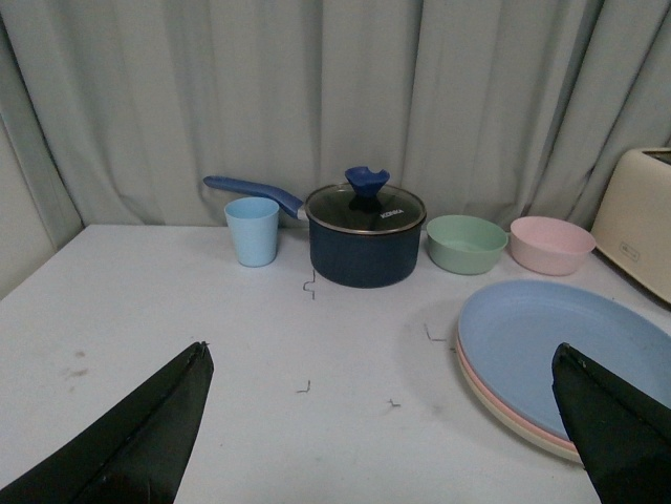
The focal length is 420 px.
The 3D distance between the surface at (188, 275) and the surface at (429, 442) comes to 39.3 cm.
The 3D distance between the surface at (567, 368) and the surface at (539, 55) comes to 58.1 cm.
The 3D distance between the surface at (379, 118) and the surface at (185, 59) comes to 27.3 cm.
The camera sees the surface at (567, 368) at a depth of 9.4 cm.
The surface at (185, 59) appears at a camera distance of 55.3 cm.
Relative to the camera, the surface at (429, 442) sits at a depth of 37.3 cm.
